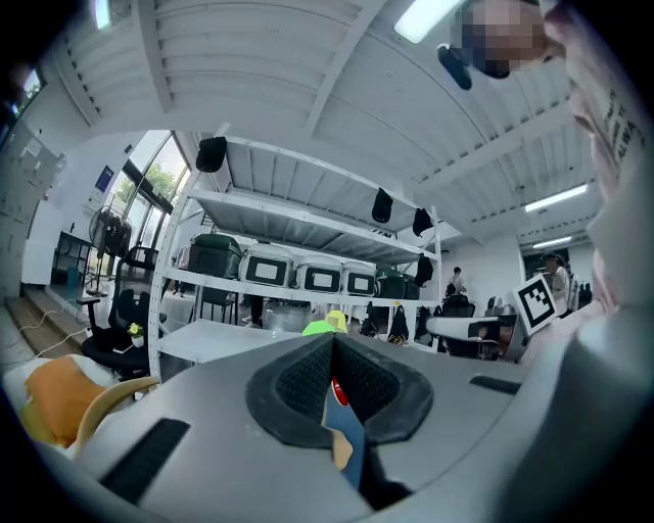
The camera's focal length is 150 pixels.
Question: How much distance separates the camera from the spot at pixel (406, 158)? (in m)
Answer: 1.78 m

Question: Would you say the spot at pixel (306, 120) sits under 0.62 m away from the camera? (yes/no)
Answer: no

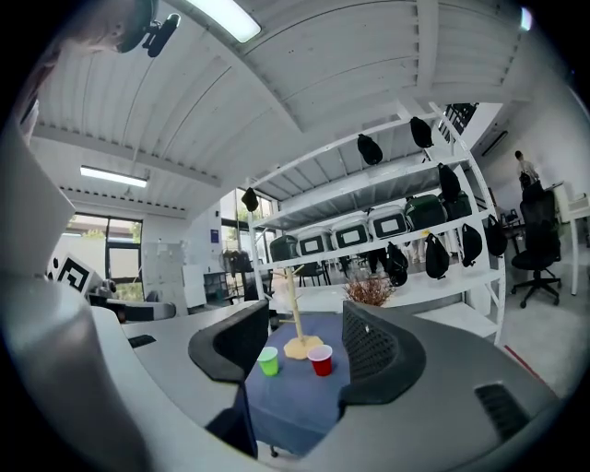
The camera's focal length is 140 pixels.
Question: How much distance separates the camera from the green cup at (268, 360)? (in m)
Answer: 0.33 m

Question: Would you say the mug tree at (296, 308) sits under 0.21 m away from the camera? (yes/no)
Answer: no

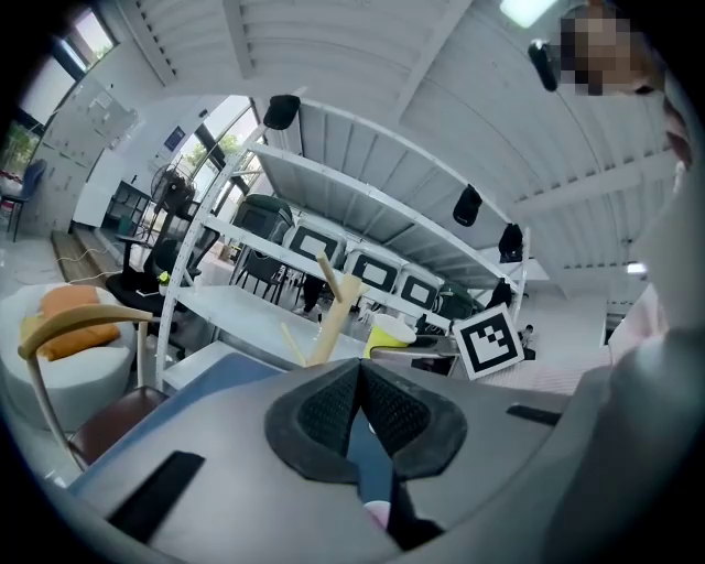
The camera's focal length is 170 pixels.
Question: How much distance separates the camera from the spot at pixel (275, 242)? (in m)
Answer: 0.81 m

Question: Would you say the mug tree at (332, 318) sits under 0.3 m away from the camera? (yes/no)
Answer: yes

